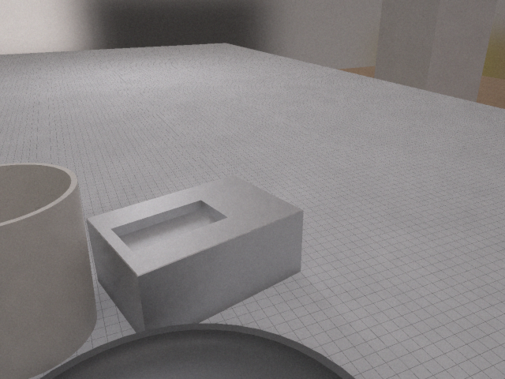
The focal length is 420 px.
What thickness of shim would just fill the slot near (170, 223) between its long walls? 3 centimeters
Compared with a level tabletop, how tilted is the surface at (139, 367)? 29 deg
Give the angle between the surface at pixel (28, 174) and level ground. 89 deg
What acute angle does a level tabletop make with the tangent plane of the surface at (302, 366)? 48 deg
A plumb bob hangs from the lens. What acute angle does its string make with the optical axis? 66 deg
